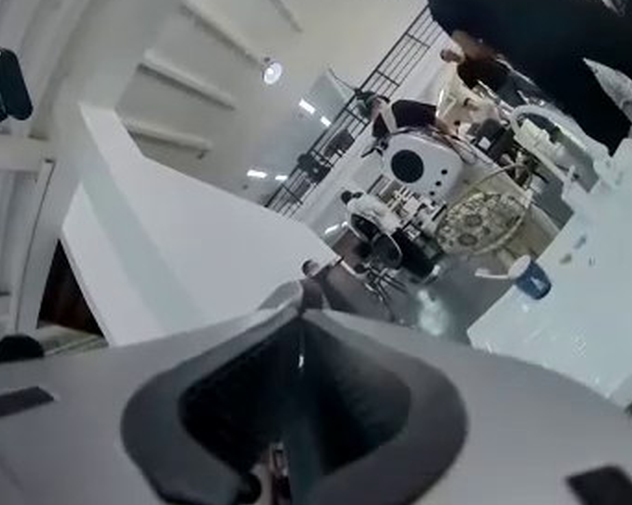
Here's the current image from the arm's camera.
(1) Is the point at 156,119 farther from the camera than the point at 516,202, or is it the other way around?
Solution: the point at 156,119
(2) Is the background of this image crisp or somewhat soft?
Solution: The background is somewhat soft, with fine details blurred.
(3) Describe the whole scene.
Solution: A tilted, wide-angle view shows a busy indoor workspace with white walls, a railing and several people among equipment. A grey and black gripper fills the bottom of the view. On the right is a white tabletop with a blue and white cup-like container on it.
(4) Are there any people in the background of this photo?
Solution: Yes, several people can be seen in the background.
(5) Which is nearer to the camera, would you say: the point at 200,111 or the point at 117,93?
Solution: the point at 117,93
(6) For this image, determine the depth of the cup seen at 531,282. Roughly is fine.
Solution: approx. 0.6 metres
